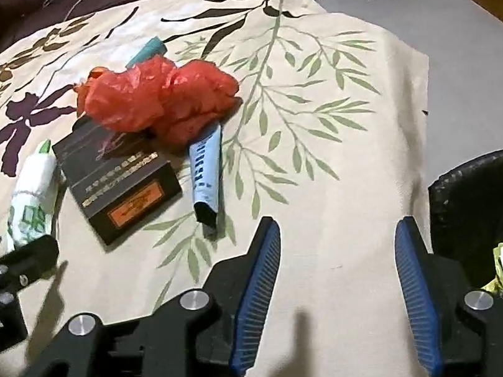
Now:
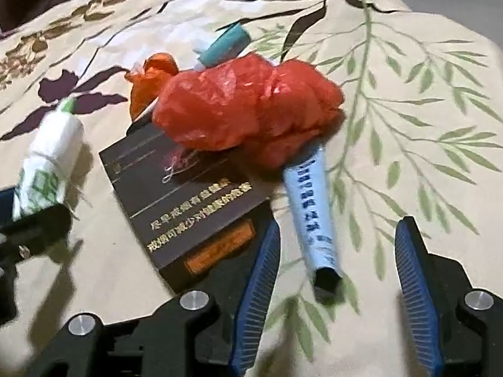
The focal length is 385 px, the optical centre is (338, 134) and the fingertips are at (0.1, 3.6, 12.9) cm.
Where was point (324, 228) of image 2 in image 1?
[207, 178]
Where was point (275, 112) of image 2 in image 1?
[175, 99]
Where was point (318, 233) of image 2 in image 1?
[200, 181]
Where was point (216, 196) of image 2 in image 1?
[132, 164]
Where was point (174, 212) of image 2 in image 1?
[102, 178]
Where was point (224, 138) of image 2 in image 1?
[134, 118]
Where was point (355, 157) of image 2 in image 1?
[247, 131]
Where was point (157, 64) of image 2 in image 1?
[96, 75]
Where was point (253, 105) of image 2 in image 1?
[156, 92]
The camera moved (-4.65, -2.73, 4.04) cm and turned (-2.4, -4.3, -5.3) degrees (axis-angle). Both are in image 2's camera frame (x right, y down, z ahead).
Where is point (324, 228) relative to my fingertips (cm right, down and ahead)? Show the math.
In image 1: (207, 178)
Lens distortion: too large to triangulate
Estimated depth ≈ 14.3 cm
Right of the camera = (x − centre x) × depth / focal length = (324 − 338) × 14.3 / 385 = -0.5 cm
Down from the camera = (y − centre y) × depth / focal length = (228 − 134) × 14.3 / 385 = 3.5 cm
From the fingertips = (right, down, depth) − fingertips = (-0.5, 3.5, 14.3) − (0.1, 3.6, 12.9) = (-0.6, -0.1, 1.4) cm
Would closing now pinch that exact spot? maybe
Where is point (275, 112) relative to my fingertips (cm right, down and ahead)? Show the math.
In image 1: (175, 99)
Lens distortion: too large to triangulate
Estimated depth ≈ 17.0 cm
Right of the camera = (x − centre x) × depth / focal length = (275 − 338) × 17.0 / 385 = -2.8 cm
Down from the camera = (y − centre y) × depth / focal length = (112 − 134) × 17.0 / 385 = -1.0 cm
From the fingertips = (right, down, depth) − fingertips = (-2.8, -1.0, 17.0) − (0.1, 3.6, 12.9) = (-2.9, -4.6, 4.1) cm
Would closing now pinch that exact spot? no
